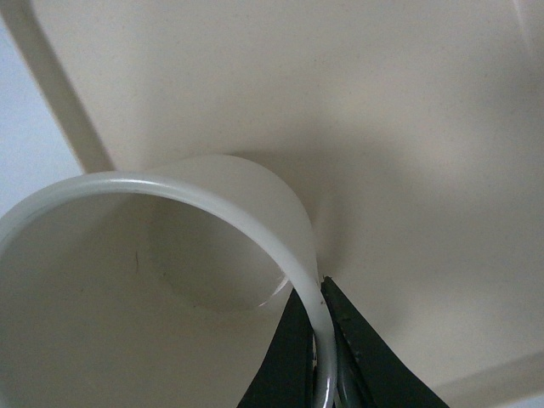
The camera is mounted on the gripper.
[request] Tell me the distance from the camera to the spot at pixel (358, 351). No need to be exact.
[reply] 7cm
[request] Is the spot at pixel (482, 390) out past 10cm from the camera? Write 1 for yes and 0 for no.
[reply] 1
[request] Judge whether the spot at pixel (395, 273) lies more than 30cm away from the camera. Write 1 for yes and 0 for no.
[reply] 0
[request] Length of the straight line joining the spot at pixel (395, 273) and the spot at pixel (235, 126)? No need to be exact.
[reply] 11cm
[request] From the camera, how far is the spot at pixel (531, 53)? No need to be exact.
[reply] 15cm
